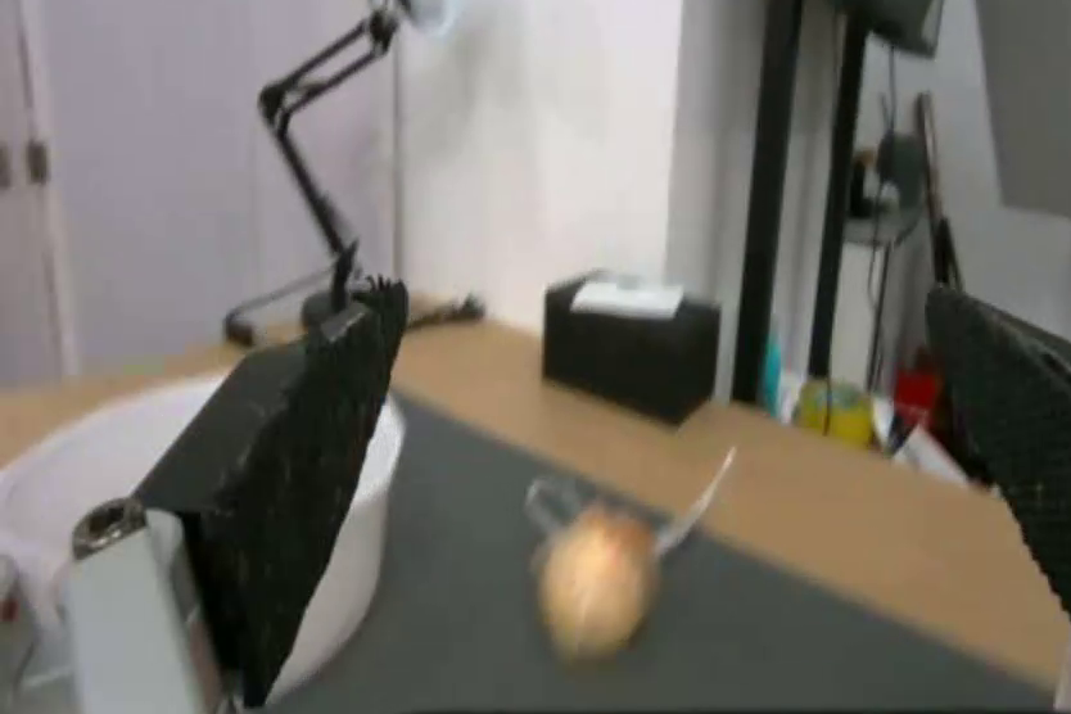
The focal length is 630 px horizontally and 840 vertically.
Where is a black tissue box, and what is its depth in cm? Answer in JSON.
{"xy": [653, 365], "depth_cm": 74.6}
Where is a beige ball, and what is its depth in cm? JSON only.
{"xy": [601, 570], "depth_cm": 44.3}
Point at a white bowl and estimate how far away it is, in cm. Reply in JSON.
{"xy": [87, 465], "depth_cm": 42.8}
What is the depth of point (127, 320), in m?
1.064
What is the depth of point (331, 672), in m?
0.419
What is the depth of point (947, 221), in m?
2.527
